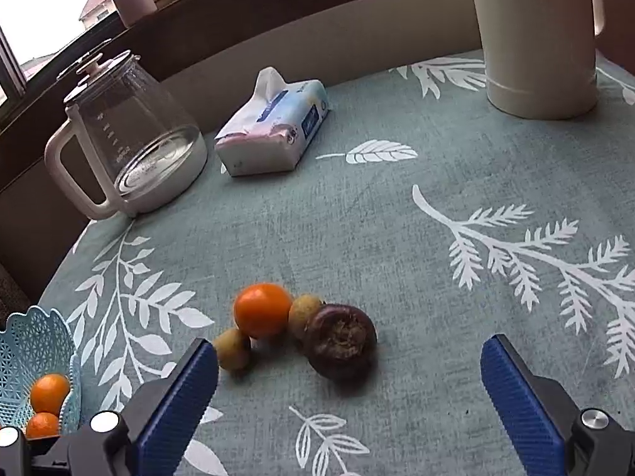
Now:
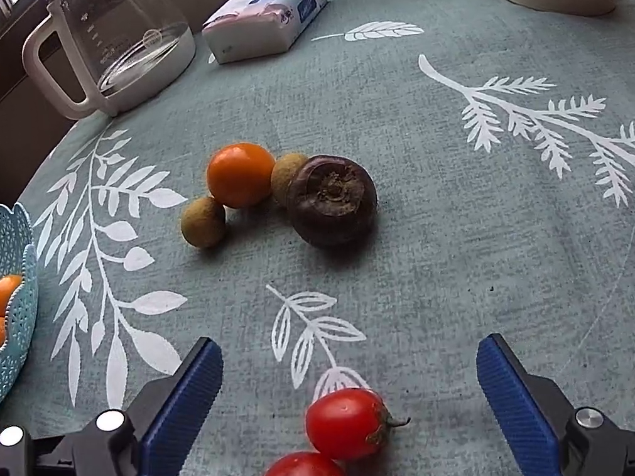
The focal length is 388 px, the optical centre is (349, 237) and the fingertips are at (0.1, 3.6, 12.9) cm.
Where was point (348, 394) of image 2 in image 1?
out of view
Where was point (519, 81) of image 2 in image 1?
[501, 211]
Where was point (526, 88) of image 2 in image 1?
[506, 219]
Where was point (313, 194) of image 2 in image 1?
[324, 340]
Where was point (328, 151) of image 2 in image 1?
[335, 286]
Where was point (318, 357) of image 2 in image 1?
[333, 465]
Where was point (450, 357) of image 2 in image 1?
[433, 466]
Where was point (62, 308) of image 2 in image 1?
[104, 407]
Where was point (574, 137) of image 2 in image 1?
[545, 268]
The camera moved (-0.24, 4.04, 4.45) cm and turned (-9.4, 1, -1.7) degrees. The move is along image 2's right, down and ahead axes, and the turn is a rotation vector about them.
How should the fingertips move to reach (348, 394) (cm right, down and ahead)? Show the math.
Match in image 1: out of view, so can't triangulate
Estimated depth ≈ 11.9 cm
Right of the camera ≈ 0.0 cm
Down from the camera ≈ 5.1 cm
From the fingertips = (right, down, depth) - fingertips = (0.0, 5.1, 11.9) - (0.1, 3.6, 12.9) = (-0.1, 1.5, -1.0) cm
Is that point where the fingertips would close? maybe
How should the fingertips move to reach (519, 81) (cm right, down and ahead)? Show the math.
Match in image 1: (501, 211)
Lens distortion: too large to triangulate
Estimated depth ≈ 21.7 cm
Right of the camera ≈ 10.9 cm
Down from the camera ≈ -10.0 cm
From the fingertips = (right, down, depth) - fingertips = (10.9, -10.0, 21.7) - (0.1, 3.6, 12.9) = (10.8, -13.6, 8.8) cm
Is that point where the fingertips would close? no
